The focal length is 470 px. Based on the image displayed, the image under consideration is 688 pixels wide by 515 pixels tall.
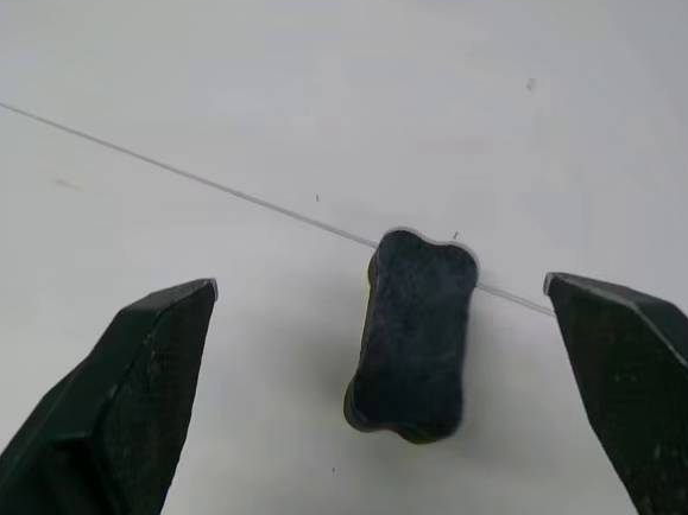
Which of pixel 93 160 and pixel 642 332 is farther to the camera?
pixel 93 160

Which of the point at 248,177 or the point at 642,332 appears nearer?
the point at 642,332

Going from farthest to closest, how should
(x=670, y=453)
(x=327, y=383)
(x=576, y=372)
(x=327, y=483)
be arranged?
(x=327, y=383) → (x=327, y=483) → (x=576, y=372) → (x=670, y=453)

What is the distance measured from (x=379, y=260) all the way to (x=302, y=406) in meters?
0.055

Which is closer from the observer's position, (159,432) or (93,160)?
(159,432)

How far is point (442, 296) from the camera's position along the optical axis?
16.0 centimetres

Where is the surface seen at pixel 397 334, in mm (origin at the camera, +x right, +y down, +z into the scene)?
(17, 24, 151)

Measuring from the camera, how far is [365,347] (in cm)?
15.0

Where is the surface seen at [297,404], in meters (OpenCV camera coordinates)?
(-0.015, 0.047, 0.150)

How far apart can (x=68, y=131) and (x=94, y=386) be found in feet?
0.580

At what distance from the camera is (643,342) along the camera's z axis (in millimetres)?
71

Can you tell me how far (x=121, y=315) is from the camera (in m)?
0.073

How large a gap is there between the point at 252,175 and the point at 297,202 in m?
0.023

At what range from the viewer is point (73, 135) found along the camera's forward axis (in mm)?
197

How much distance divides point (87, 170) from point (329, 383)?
5.25 inches

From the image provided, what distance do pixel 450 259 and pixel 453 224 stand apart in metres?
0.033

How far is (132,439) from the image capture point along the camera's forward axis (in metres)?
0.064

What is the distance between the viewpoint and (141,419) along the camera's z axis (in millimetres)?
66

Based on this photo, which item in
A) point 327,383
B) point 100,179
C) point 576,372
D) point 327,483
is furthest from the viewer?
point 100,179

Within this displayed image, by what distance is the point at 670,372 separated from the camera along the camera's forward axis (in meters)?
0.066

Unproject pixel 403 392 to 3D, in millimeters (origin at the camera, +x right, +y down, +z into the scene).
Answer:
(18, 40, 141)

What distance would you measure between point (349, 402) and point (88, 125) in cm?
16.2

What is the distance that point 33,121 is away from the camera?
19.8cm
